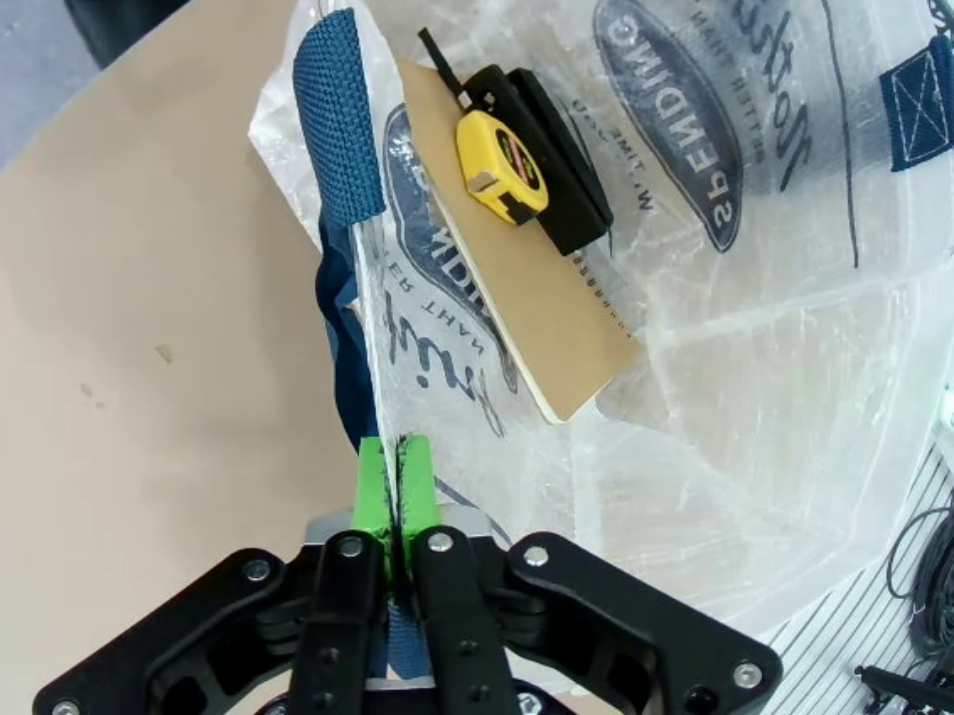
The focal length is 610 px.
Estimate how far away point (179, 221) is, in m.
0.37
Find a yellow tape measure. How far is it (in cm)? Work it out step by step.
Pixel: (503, 179)
Edge pixels: (463, 118), (529, 218)
Span in pixels = √((529 − 463)² + (218 − 118)²) = 120 px
Actual span ≈ 6.1 cm
Distance = focal length × actual span ÷ span in pixels = 610 × 6.1 ÷ 120 = 31.0 cm
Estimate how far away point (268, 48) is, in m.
0.39
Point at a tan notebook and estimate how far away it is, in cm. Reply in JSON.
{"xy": [570, 344], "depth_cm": 29.0}
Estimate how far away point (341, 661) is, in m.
0.08
